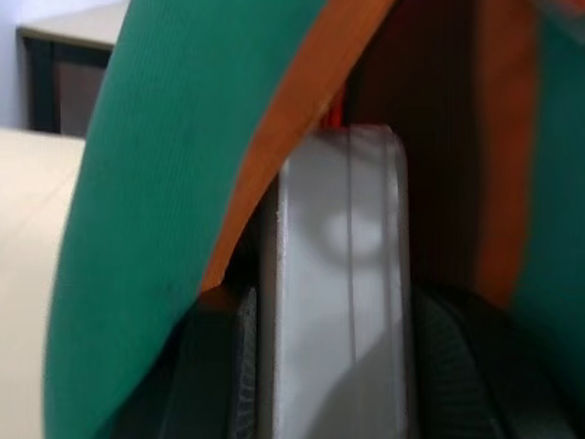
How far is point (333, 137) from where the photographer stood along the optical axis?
96 millimetres

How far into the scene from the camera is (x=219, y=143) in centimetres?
7.6

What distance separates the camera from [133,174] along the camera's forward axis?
7.4 cm

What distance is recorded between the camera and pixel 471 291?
0.08 meters

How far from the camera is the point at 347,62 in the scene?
78mm

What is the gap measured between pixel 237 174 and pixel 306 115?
1.3 cm

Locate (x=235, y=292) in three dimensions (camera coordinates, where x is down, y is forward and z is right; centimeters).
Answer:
(1.1, 8.4, -0.8)

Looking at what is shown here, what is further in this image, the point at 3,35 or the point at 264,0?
the point at 3,35

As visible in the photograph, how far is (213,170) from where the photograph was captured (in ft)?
0.25

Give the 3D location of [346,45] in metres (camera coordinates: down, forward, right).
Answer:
(-0.023, 0.076, 0.007)

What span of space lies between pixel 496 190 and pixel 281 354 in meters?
0.04

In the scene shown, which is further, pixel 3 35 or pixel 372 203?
pixel 3 35

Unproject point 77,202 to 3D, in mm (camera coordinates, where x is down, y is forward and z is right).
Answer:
(-2, 75, -28)

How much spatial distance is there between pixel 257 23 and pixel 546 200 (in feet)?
0.15

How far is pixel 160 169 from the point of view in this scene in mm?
74

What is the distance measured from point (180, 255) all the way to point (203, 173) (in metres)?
0.01

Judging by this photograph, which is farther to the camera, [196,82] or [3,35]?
[3,35]

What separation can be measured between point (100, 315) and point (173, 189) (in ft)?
0.06

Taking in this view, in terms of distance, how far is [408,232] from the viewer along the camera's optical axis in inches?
3.65

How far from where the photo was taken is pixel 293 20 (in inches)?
2.93

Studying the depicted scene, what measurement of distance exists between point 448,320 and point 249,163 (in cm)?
3.5
